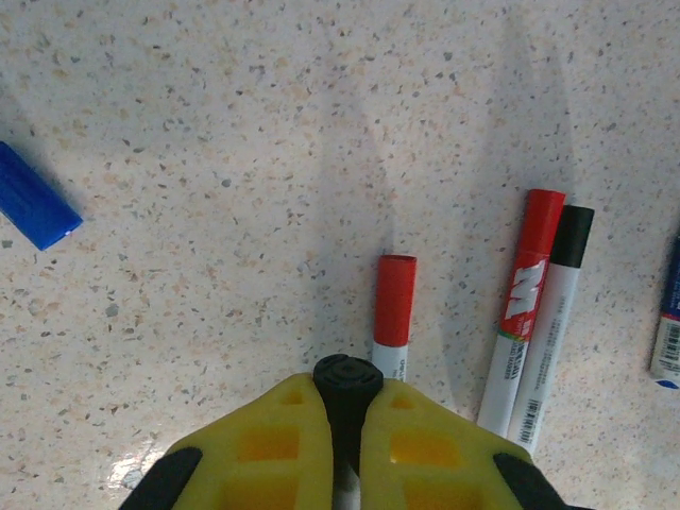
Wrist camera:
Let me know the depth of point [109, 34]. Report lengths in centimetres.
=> 13.5 centimetres
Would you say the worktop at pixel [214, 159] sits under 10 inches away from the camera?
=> yes
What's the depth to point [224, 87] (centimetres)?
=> 15.0 centimetres
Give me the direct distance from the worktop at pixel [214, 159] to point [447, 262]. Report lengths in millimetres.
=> 115 millimetres
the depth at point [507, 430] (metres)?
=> 0.219 metres
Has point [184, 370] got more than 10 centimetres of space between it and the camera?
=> yes
